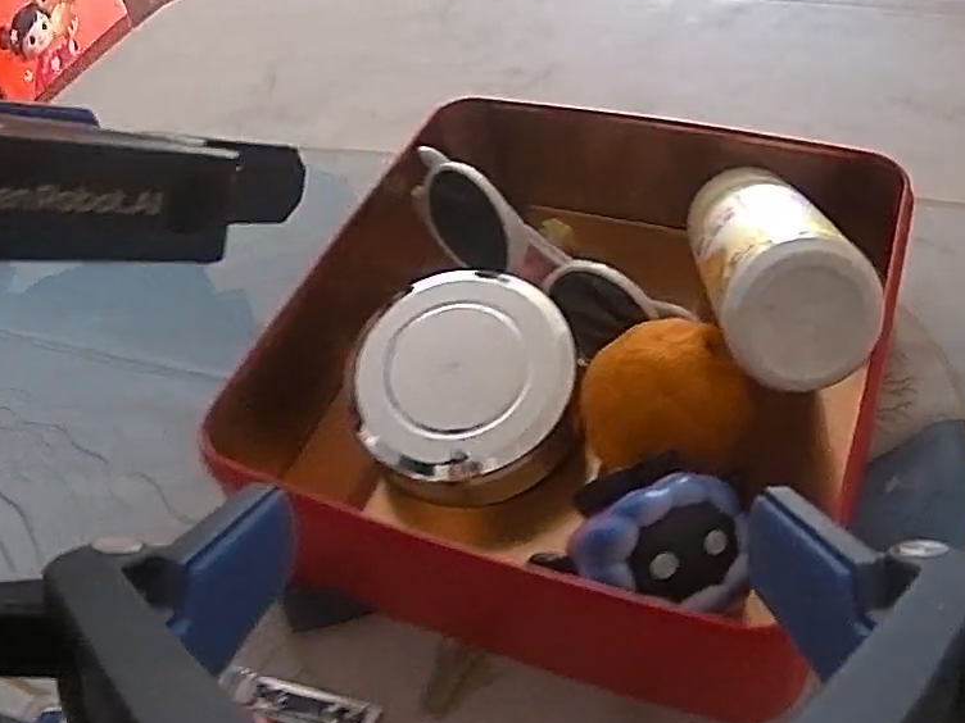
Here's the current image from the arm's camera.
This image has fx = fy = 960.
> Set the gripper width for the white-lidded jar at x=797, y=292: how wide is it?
Around 1.6 in
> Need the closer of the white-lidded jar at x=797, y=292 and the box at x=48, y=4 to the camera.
The white-lidded jar
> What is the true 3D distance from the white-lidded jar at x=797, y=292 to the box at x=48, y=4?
Around 91.3 in
